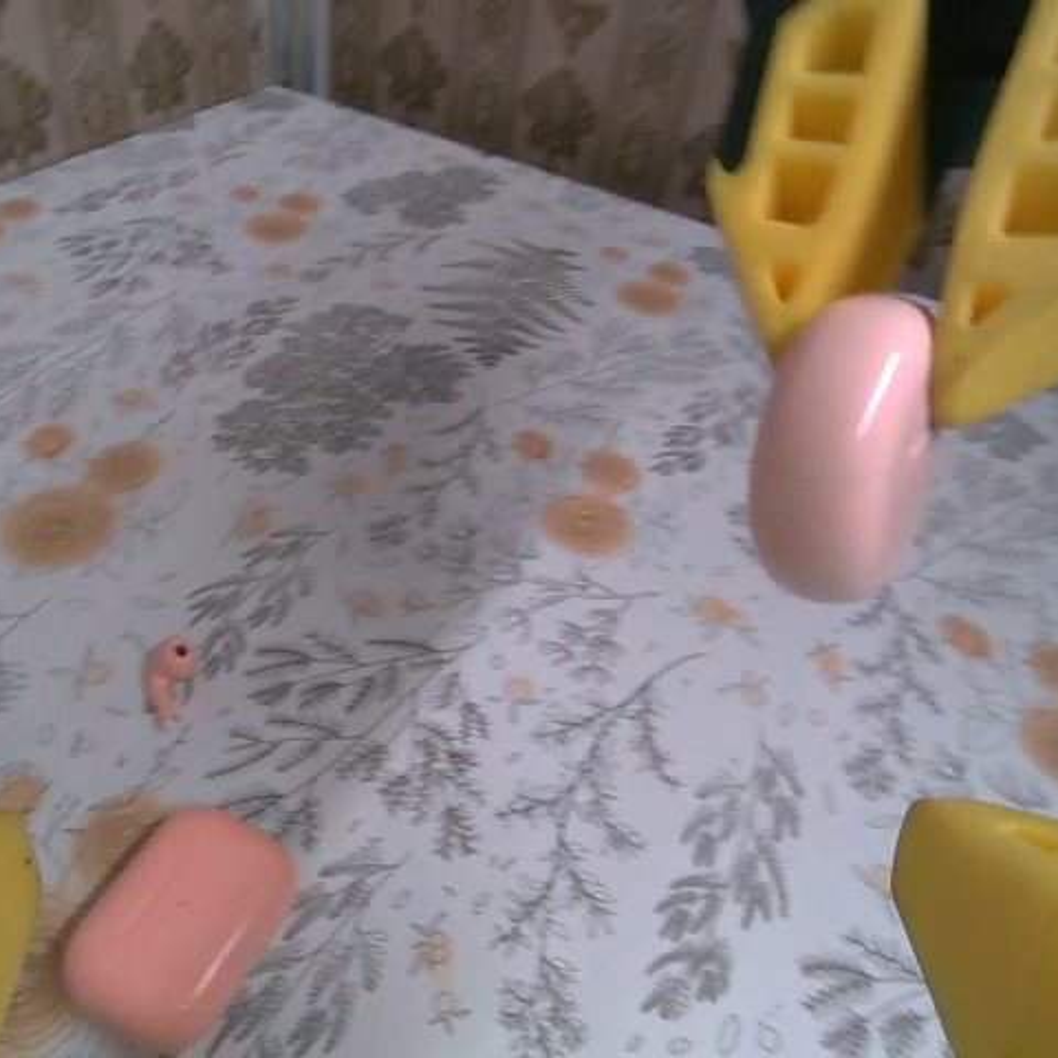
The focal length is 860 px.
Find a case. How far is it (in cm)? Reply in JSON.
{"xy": [177, 926], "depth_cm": 22.1}
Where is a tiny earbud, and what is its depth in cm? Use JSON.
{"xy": [170, 673], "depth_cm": 28.7}
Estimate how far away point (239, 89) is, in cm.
75.6
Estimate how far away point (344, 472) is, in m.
0.386
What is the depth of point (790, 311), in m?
0.136
